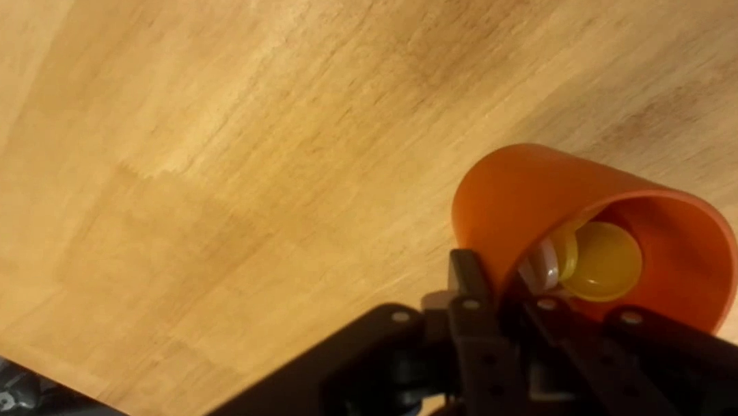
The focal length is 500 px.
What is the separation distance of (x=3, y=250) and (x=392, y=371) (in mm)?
364

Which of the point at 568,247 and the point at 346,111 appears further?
the point at 346,111

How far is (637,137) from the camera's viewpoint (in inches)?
10.20

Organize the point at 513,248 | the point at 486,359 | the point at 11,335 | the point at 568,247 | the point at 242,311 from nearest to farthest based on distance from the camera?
the point at 486,359
the point at 513,248
the point at 568,247
the point at 242,311
the point at 11,335

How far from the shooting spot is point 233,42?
0.253 meters

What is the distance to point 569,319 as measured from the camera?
0.391 ft

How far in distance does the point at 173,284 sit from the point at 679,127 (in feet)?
1.108

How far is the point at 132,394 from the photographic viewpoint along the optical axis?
474 mm

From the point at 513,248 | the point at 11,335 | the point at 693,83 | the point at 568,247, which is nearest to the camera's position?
the point at 513,248

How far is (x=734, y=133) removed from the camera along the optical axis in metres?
0.251

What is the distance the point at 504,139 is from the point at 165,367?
1.149ft

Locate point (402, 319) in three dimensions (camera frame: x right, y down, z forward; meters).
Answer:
(0.008, 0.027, 0.118)

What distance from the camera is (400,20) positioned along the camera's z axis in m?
0.238

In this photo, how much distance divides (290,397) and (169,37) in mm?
220

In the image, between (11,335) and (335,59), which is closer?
(335,59)

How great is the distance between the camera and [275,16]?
9.57 inches

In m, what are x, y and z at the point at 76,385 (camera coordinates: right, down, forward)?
(-0.273, 0.166, 0.473)

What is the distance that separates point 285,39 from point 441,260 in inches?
6.52

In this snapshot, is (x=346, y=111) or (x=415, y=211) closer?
(x=346, y=111)

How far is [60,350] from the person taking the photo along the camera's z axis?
17.32 inches

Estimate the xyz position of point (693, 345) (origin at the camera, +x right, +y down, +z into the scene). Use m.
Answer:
(0.071, 0.030, 0.107)

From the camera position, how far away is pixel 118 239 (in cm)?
34.7

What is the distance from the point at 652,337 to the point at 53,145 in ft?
1.061
